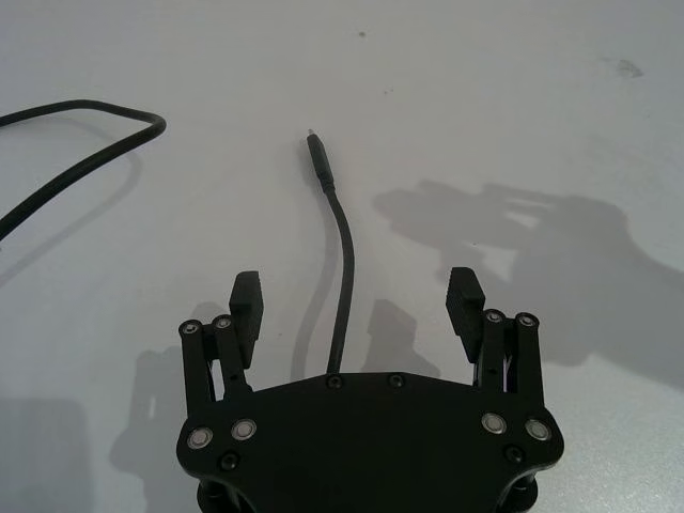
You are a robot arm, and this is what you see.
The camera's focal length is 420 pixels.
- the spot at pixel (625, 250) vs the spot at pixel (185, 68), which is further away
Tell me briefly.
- The spot at pixel (185, 68).
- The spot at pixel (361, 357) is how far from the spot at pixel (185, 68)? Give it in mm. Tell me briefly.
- Roughly 242 mm in a straight line.
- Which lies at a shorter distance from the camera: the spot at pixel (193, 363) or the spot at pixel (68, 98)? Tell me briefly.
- The spot at pixel (193, 363) sits closer.
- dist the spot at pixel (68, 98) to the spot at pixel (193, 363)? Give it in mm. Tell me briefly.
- It comes to 234 mm.
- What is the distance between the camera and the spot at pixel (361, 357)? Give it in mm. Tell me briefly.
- Its depth is about 209 mm.
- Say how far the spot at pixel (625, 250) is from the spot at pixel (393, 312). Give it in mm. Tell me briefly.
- Just about 158 mm.
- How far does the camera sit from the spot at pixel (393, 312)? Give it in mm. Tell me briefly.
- I'd say 225 mm.
